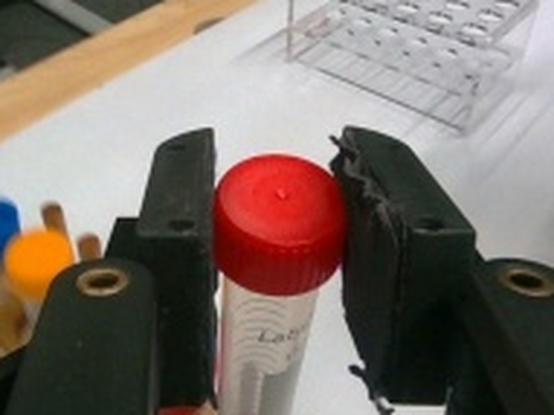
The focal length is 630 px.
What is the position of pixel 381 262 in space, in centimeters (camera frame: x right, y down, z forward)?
(1.3, 0.7, 8.1)

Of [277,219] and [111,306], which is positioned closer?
[111,306]

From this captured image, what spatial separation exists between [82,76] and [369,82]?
0.787ft

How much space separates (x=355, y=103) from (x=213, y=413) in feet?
1.015

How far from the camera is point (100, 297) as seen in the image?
0.217 ft

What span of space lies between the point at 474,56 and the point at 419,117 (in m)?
0.064

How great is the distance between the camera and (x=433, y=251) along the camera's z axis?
0.075 m

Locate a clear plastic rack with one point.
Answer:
(410,33)

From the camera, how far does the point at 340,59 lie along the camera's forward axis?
47.3 cm

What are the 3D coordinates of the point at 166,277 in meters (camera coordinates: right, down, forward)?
(-0.014, 0.008, 0.077)

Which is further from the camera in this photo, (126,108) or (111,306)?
(126,108)

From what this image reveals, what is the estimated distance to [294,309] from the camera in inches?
4.00

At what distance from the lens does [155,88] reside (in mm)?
474

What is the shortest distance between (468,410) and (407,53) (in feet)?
1.256

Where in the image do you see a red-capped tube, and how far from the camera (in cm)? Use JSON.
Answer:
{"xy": [271, 306], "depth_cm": 10.0}

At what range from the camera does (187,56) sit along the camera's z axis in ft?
1.668

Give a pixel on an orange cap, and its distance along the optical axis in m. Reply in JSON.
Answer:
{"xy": [39, 259], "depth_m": 0.188}

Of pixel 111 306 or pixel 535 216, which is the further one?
pixel 535 216

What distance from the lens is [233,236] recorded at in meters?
0.093

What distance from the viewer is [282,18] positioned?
55.5 centimetres
